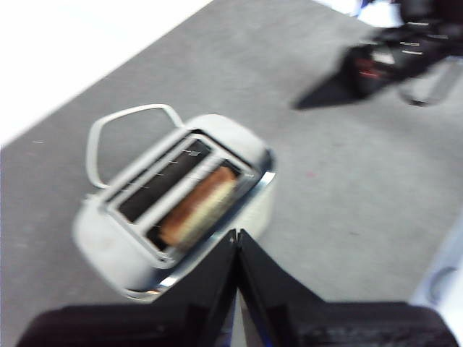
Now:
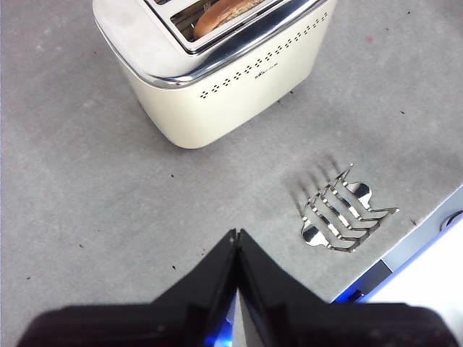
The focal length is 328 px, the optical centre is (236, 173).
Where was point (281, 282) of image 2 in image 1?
on the gripper
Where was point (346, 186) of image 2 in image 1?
hidden
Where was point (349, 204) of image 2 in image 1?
hidden
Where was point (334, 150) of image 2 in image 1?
[306, 284]
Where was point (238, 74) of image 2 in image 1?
hidden
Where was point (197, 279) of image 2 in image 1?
on the gripper
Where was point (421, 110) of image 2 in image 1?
[370, 229]
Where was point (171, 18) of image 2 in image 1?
[143, 233]
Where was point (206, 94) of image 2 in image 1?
hidden
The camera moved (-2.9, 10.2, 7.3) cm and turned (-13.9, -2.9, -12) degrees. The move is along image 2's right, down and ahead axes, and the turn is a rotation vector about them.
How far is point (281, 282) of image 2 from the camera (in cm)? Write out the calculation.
Same point in image 1: it moves with the camera, so can't triangulate
Depth ≈ 8.8 cm
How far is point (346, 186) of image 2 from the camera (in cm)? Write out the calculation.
Same point in image 1: hidden, so can't triangulate
Depth ≈ 45.5 cm
